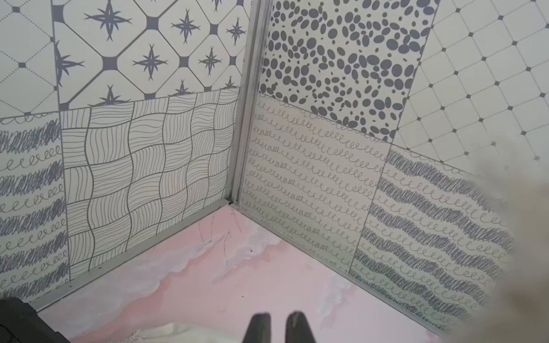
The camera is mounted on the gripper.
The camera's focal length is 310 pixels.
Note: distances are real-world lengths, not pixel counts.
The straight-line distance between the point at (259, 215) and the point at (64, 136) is 497 millimeters.
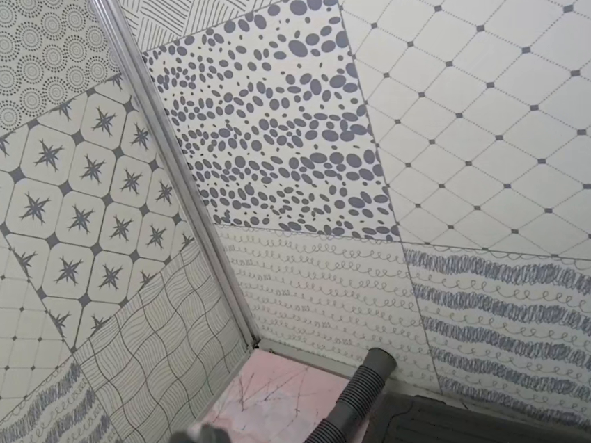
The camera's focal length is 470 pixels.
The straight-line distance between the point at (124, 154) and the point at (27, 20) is 252 millimeters.
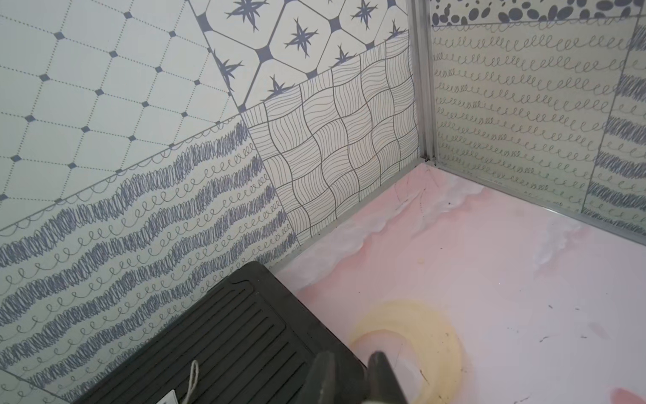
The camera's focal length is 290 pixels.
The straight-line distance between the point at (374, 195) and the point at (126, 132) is 457 millimeters.
